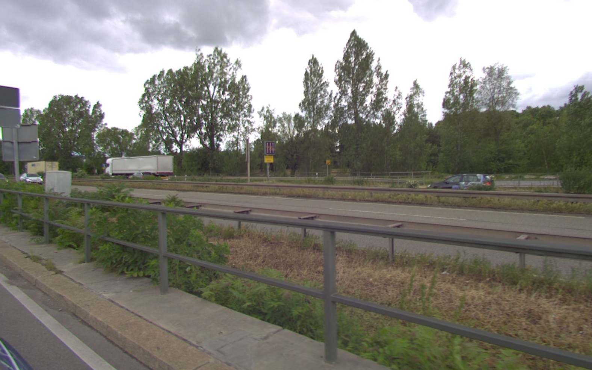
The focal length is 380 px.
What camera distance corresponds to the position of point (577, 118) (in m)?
36.2

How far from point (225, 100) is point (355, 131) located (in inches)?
1022

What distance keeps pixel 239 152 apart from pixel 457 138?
121ft

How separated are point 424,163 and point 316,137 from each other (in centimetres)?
1683

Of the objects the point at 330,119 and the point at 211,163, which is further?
the point at 211,163

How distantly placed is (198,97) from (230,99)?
20.2ft

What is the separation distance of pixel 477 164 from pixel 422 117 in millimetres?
8988

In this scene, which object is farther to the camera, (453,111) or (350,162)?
(350,162)

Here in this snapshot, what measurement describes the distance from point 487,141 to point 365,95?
1516 centimetres

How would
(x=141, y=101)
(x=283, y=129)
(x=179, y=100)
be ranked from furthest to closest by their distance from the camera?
1. (x=141, y=101)
2. (x=179, y=100)
3. (x=283, y=129)

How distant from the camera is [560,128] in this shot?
142ft

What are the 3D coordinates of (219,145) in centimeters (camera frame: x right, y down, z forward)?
(-1434, -728, 7052)

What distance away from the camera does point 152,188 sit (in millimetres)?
34091

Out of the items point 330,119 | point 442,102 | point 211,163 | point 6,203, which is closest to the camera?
point 6,203

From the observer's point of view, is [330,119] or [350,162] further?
[350,162]

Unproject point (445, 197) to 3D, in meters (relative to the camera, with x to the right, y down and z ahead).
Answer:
(7.29, 0.60, 18.09)

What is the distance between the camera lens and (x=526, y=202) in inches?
622

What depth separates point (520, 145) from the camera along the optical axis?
4139 cm

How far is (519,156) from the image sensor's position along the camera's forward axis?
39663 millimetres

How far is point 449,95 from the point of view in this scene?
46.1m

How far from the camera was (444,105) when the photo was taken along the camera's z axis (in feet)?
152

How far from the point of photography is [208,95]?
2466 inches

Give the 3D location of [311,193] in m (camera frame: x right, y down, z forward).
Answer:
(0.93, 0.45, 22.27)
